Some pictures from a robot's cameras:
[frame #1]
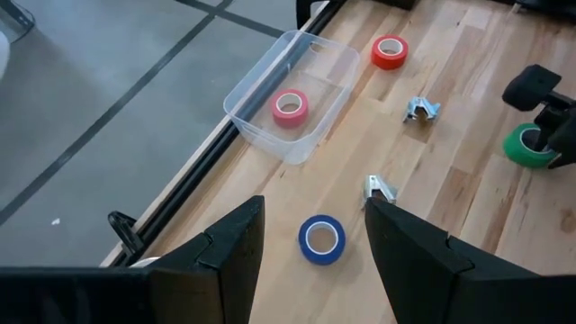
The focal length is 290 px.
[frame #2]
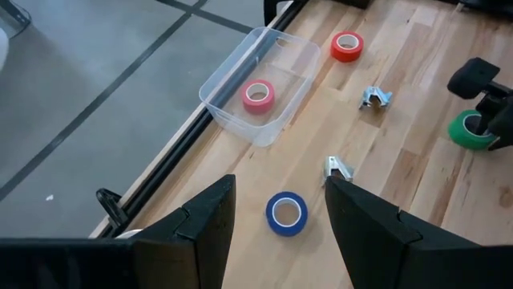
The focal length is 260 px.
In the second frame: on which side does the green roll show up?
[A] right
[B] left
A
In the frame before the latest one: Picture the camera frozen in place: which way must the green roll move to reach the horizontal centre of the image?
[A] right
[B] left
B
